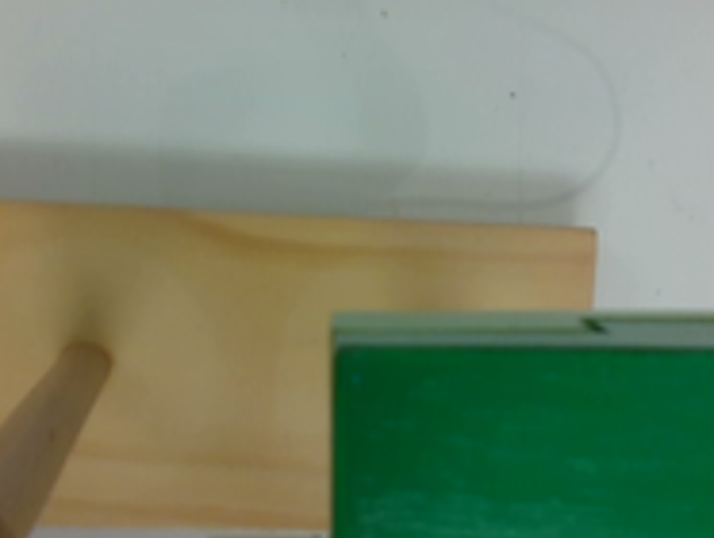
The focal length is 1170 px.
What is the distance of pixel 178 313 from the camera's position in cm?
31.3

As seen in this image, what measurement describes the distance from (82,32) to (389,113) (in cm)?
8.9

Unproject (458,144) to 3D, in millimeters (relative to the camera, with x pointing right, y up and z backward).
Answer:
(29, 36, -340)

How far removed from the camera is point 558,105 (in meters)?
0.34

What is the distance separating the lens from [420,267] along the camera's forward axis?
0.32m

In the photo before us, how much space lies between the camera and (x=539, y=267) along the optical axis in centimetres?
32.1

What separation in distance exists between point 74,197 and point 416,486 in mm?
235

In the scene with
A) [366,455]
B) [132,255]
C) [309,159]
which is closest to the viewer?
[366,455]

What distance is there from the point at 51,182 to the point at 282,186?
65 mm

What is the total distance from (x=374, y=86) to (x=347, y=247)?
5.1 cm

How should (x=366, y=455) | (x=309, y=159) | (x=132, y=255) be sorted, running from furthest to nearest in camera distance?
(x=309, y=159) → (x=132, y=255) → (x=366, y=455)

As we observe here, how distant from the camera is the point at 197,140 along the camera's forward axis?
331 mm

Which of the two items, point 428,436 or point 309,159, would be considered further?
point 309,159

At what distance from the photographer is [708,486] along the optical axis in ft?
0.38

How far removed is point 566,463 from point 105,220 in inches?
8.51

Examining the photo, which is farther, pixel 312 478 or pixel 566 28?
pixel 566 28

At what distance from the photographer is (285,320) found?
316mm

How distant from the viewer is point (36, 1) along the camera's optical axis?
1.064 ft

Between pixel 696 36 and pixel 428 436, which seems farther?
pixel 696 36

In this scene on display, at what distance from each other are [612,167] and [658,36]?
0.04m

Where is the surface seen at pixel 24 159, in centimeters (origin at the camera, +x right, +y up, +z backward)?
(-9.3, 3.1, -32.6)

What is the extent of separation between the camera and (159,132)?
0.33 m

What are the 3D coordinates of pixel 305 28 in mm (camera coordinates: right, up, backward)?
(-15, 68, -333)
